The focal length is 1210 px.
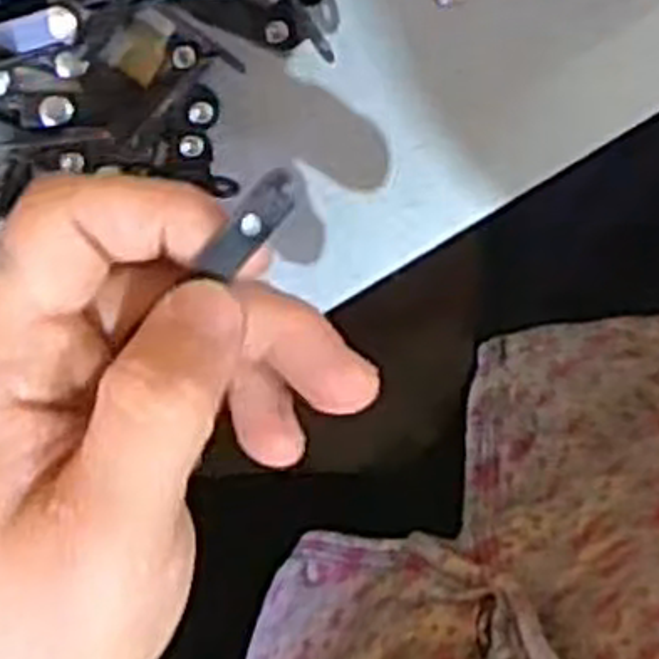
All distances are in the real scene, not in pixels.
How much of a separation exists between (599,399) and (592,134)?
0.130 meters

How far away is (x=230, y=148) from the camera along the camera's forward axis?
310 mm

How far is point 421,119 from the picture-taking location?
0.309 metres

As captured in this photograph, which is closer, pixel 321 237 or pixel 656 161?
pixel 321 237

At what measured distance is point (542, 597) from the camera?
314 millimetres

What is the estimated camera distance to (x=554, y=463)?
0.408 m

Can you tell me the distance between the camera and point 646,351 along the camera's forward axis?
1.377ft

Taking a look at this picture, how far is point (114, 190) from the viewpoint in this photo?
236mm

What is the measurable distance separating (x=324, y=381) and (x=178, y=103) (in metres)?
0.090

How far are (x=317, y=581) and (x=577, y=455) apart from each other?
106 mm

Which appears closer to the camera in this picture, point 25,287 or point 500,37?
point 25,287

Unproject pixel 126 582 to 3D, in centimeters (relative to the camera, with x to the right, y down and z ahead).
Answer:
(-3.7, 4.6, 22.8)

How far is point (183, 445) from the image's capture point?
22.6cm

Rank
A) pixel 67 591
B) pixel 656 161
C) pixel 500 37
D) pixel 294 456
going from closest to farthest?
pixel 67 591 < pixel 294 456 < pixel 500 37 < pixel 656 161

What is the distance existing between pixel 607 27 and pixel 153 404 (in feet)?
0.521

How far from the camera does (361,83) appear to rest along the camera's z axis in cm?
30.7

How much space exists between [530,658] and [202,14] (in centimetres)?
17.3

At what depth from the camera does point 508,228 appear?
0.518 m

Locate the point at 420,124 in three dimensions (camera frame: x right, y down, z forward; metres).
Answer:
(0.024, -0.053, 0.309)

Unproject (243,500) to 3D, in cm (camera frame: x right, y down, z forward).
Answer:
(-4.2, 8.3, 60.9)

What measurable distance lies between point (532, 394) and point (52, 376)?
233 millimetres

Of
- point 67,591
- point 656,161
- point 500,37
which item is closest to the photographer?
point 67,591

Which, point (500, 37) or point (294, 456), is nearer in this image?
point (294, 456)
